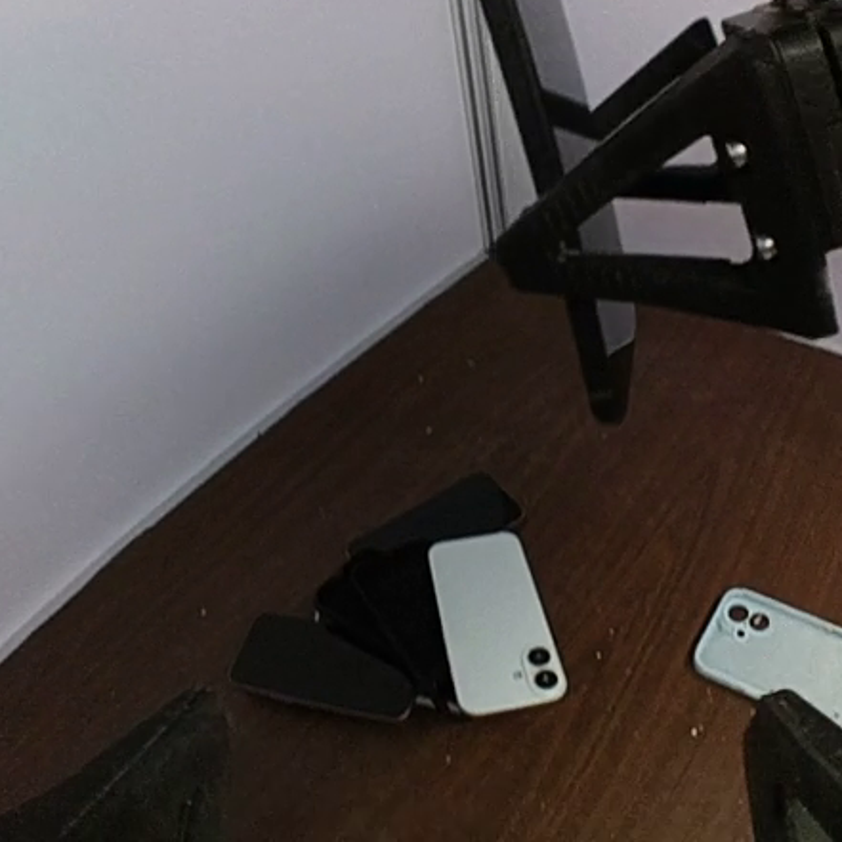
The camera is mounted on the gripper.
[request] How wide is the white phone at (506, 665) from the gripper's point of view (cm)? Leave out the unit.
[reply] 6.9
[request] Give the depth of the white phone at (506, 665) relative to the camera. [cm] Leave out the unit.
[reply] 39.1
